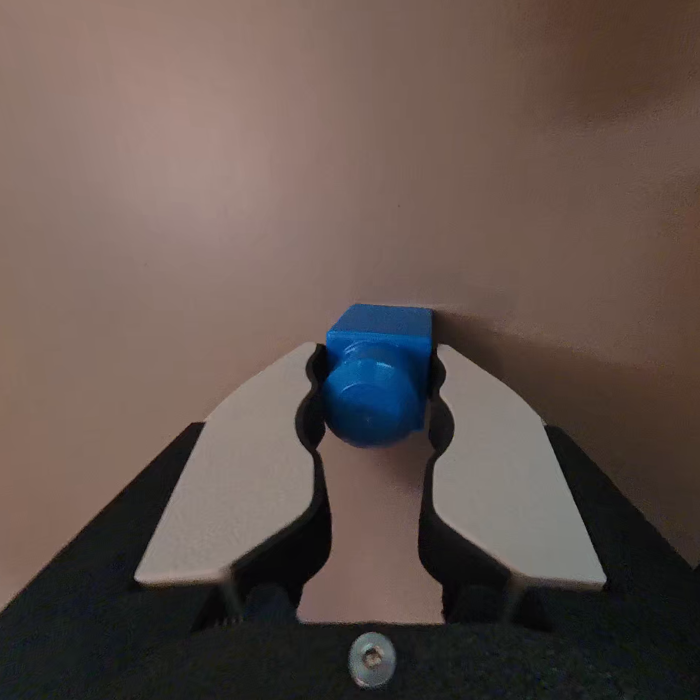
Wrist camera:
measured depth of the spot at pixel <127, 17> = 142 mm.
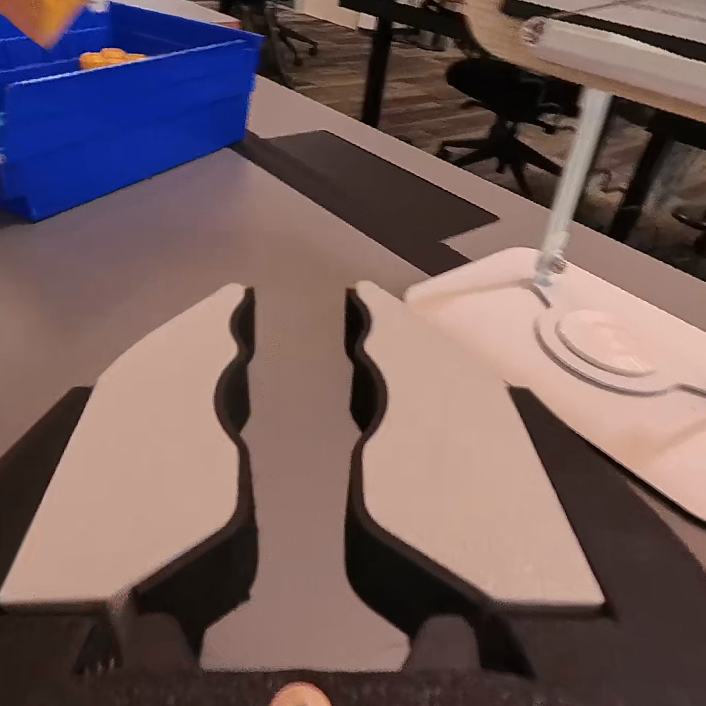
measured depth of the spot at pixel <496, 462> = 84 mm.
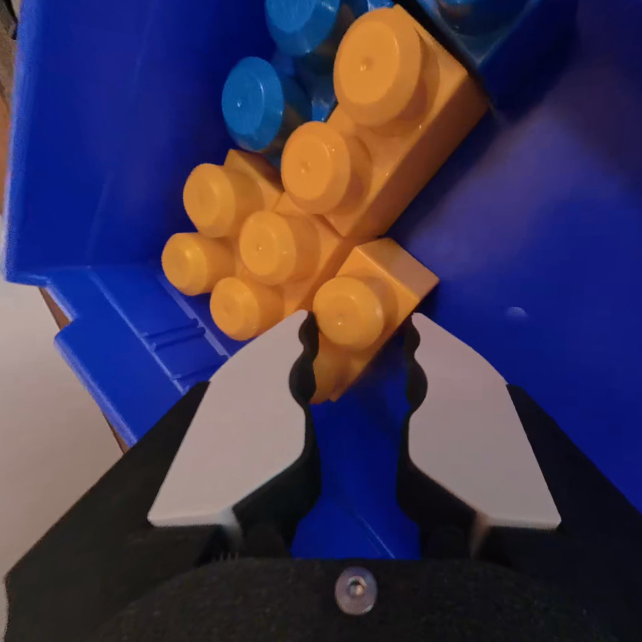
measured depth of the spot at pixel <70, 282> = 161 mm.
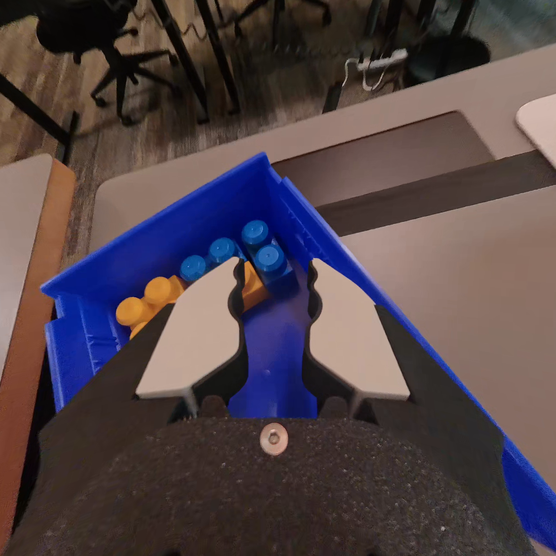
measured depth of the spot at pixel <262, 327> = 247 mm.
